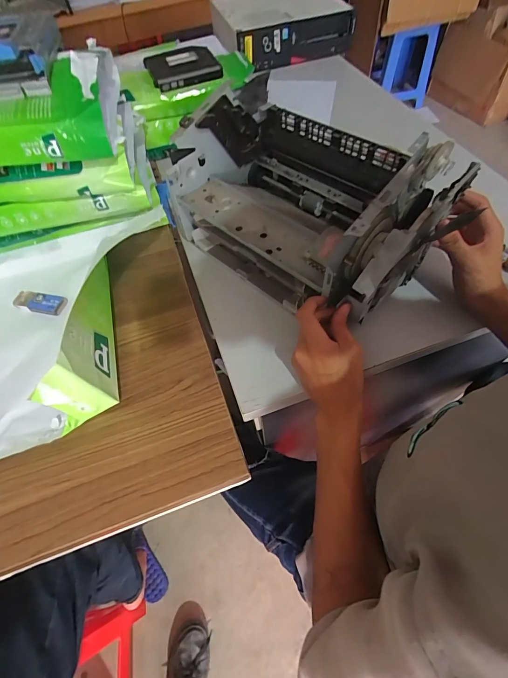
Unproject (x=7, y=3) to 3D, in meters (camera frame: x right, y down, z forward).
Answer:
(-1.091, -1.485, 1.447)

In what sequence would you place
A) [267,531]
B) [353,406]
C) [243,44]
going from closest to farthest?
[353,406], [267,531], [243,44]

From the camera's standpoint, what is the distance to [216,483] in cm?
36.4

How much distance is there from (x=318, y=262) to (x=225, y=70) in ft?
2.024

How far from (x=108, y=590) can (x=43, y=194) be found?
0.808 meters

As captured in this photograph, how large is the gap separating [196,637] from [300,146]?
3.669 ft

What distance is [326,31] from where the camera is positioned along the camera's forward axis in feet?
3.223

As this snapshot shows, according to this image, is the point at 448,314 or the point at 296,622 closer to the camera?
the point at 448,314

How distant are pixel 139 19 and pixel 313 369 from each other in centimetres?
216.9

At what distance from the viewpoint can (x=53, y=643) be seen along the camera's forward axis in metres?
0.499

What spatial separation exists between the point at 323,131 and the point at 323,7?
918 millimetres

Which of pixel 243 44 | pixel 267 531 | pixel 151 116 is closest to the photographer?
pixel 267 531

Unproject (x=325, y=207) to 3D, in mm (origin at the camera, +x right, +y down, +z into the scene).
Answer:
(114, -212, 525)

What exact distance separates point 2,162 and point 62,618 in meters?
0.688

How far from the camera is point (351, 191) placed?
0.488 metres

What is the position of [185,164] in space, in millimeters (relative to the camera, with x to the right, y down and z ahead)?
(-100, -253, 475)

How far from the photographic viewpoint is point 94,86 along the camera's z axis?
0.422m

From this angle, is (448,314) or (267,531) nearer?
(448,314)

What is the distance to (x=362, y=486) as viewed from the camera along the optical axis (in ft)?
1.108

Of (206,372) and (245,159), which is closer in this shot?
(206,372)

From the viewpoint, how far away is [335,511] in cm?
33.2

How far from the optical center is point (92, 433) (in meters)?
0.406

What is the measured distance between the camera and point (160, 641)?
2.922 feet
